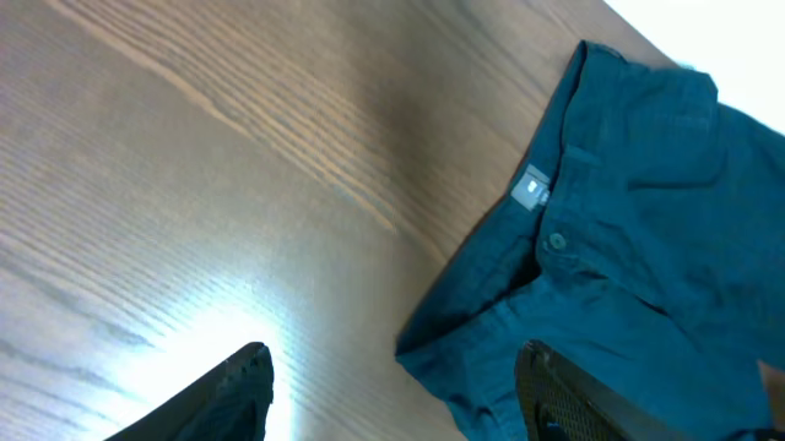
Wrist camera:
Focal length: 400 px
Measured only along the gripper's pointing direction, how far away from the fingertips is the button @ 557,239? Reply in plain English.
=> Something like 29.1 cm.
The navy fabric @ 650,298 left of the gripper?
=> No.
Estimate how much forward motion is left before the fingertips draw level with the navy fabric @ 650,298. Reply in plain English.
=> Something like 28.0 cm.
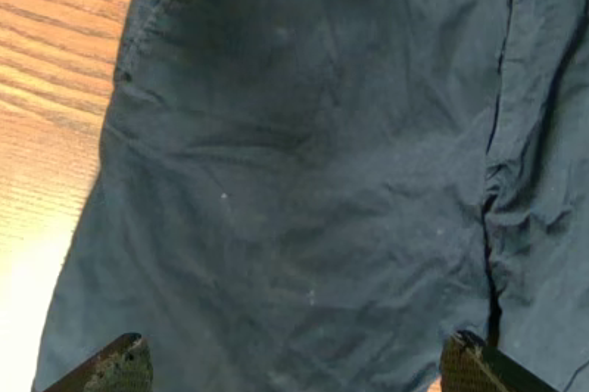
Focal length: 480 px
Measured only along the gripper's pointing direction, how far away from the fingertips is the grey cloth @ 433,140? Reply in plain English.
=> Something like 23.8 cm.
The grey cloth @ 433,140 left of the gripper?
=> No.
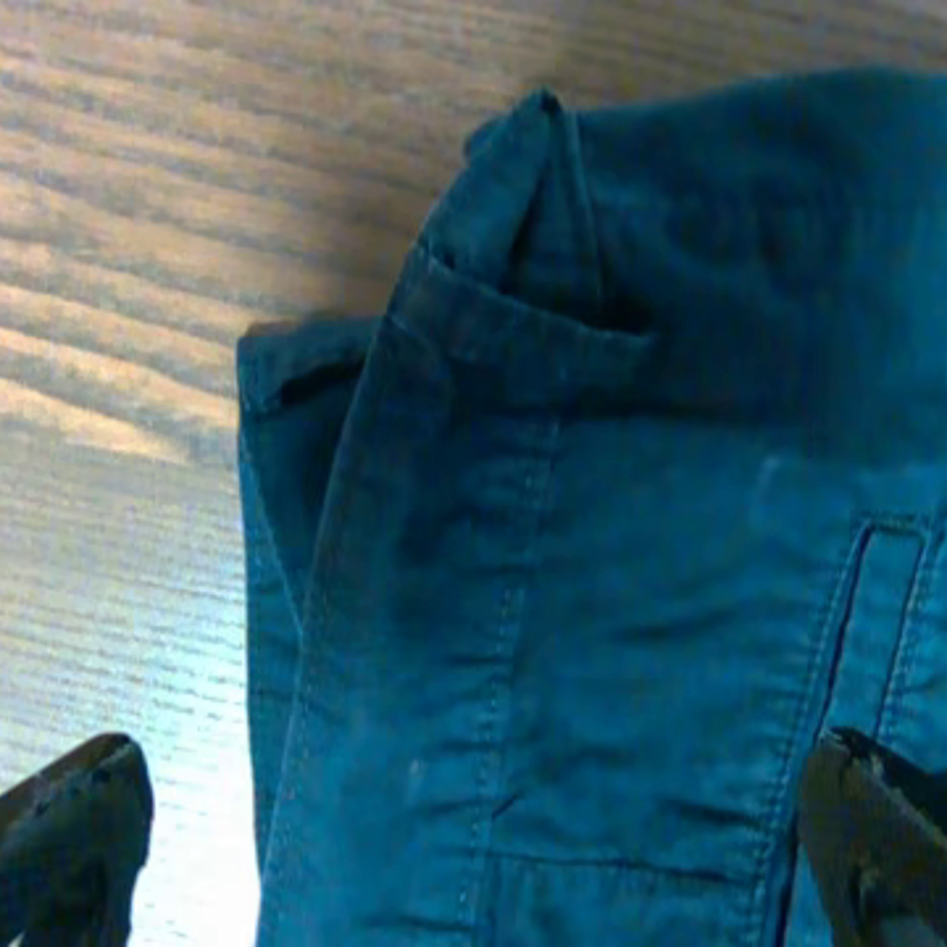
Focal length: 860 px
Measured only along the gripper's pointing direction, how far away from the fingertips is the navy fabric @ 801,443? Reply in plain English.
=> Something like 7.9 cm.
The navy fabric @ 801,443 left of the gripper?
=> No.
